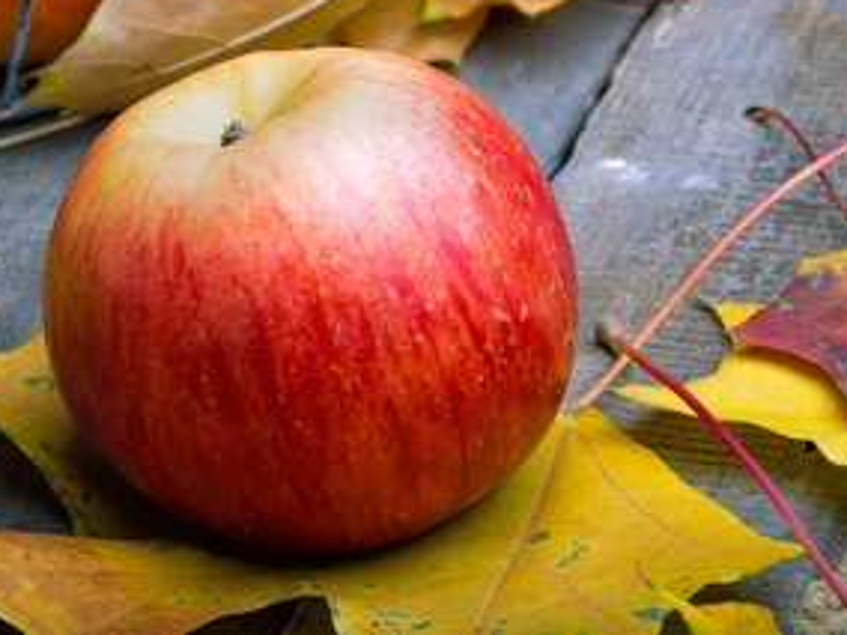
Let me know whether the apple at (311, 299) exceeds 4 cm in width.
yes
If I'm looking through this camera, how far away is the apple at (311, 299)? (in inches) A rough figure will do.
19 in, roughly.
